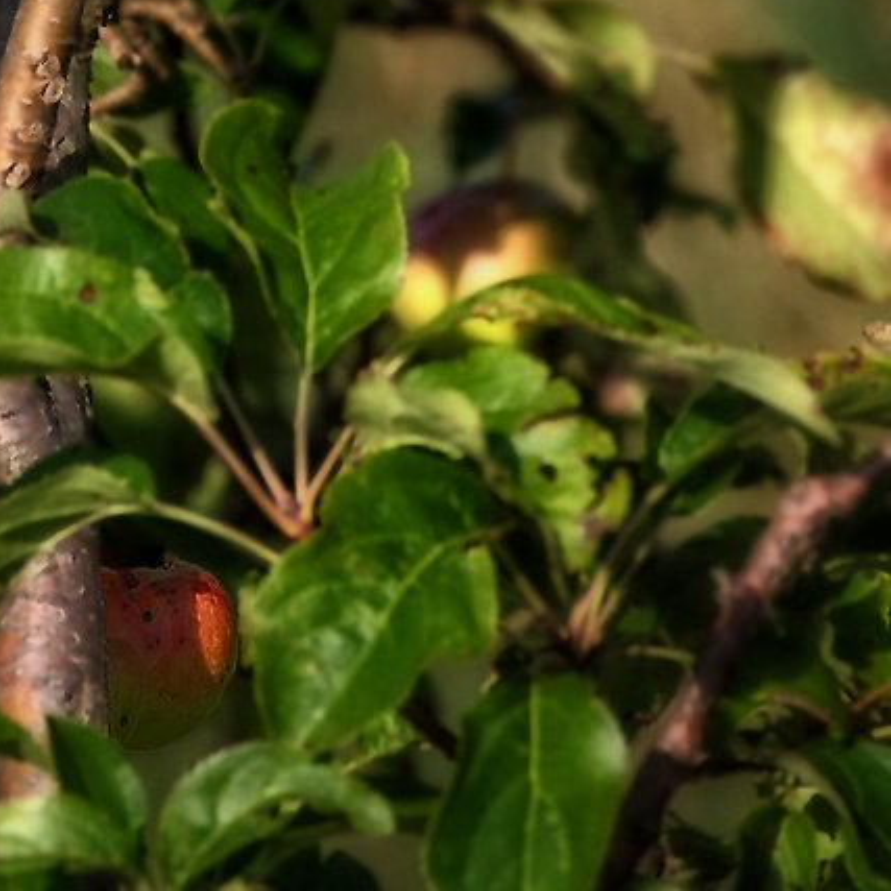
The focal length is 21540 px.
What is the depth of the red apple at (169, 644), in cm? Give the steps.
Edge pixels: (170, 562), (169, 744)
Physical size: about 3.5 cm
Apparent size = sqrt((170 - 169)^2 + (744 - 562)^2) = 182 px
Distance from the camera = focal length * physical size / apparent size = 21540 * 3.5 / 182 = 414.2 cm
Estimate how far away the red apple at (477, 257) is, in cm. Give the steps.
Edge pixels: (392, 306), (571, 225)
Physical size: about 4.1 cm
Apparent size = sqrt((571 - 392)^2 + (306 - 225)^2) = 196 px
Distance from the camera = focal length * physical size / apparent size = 21540 * 4.1 / 196 = 450.6 cm
